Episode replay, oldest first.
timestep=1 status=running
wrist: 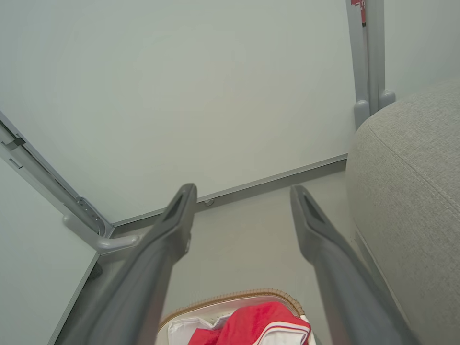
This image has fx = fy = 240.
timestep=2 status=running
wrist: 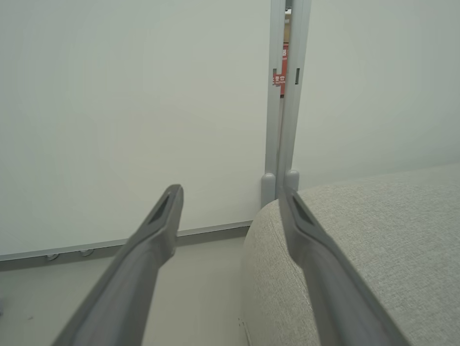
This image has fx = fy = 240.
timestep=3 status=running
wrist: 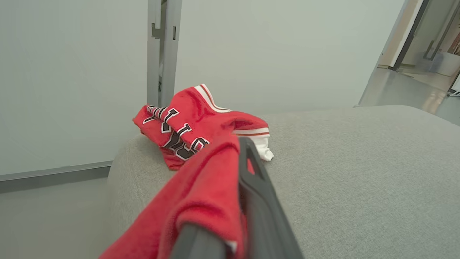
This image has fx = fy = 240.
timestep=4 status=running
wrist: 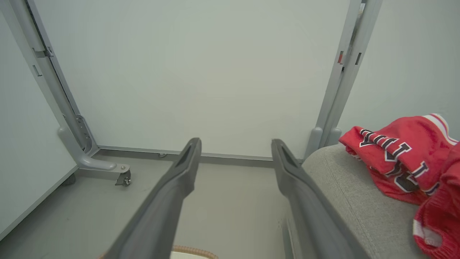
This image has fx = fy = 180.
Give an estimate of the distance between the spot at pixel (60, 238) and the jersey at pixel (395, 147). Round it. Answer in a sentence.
I get 83 centimeters.
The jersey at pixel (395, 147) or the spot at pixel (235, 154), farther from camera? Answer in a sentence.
That would be the spot at pixel (235, 154).
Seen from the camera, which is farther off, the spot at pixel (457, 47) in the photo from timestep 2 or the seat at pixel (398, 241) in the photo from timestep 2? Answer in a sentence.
The spot at pixel (457, 47) in the photo from timestep 2 is the farther one.
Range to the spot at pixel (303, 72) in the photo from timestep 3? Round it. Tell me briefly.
87 centimeters or so.
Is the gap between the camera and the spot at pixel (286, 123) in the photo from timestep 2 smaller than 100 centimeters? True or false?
True
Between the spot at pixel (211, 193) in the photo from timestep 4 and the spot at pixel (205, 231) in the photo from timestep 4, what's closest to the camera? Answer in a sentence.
I'd say the spot at pixel (205, 231) in the photo from timestep 4.
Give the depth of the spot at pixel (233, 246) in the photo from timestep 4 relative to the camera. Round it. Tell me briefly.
Around 48 centimeters.
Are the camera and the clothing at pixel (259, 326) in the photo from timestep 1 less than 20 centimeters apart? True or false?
False
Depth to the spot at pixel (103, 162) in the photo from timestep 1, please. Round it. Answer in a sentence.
It's 70 centimeters away.
